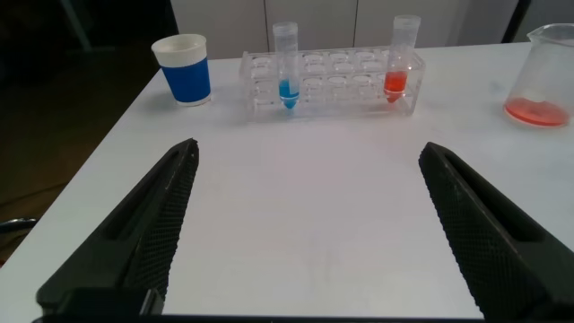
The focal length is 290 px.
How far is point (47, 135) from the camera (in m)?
1.830
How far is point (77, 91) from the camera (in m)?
2.258
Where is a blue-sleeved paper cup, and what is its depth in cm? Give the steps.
Pixel: (190, 85)
Edges: (178, 35), (184, 105)
Span in pixels = √((184 − 178)² + (105 − 35)²) = 70 px
Physical span ≈ 10.8 cm
Depth = focal length × physical span / span in pixels = 290 × 10.8 / 70 = 44.7 cm
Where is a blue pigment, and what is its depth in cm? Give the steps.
Pixel: (288, 97)
Edges: (288, 82), (288, 108)
Span in pixels = 108 − 82 = 26 px
Physical span ≈ 3.5 cm
Depth = focal length × physical span / span in pixels = 290 × 3.5 / 26 = 39.0 cm
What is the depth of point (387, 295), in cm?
22.4
